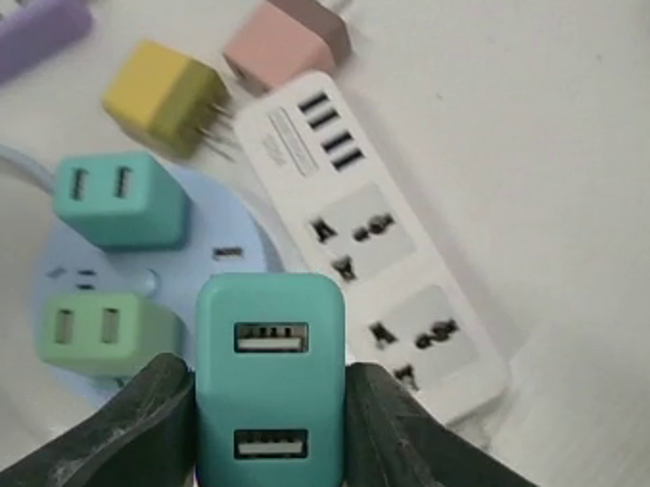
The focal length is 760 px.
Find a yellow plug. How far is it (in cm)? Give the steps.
Position in the image: (163, 96)
Opposite edges: (121, 71), (207, 125)
Apparent size = sqrt((207 - 121)^2 + (125 - 71)^2) = 102 px
Real size ≈ 4.7 cm
Distance = focal length * real size / apparent size = 760 * 4.7 / 102 = 35.0 cm
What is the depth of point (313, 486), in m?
0.127
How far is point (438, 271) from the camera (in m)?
0.289
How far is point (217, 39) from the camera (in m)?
0.374
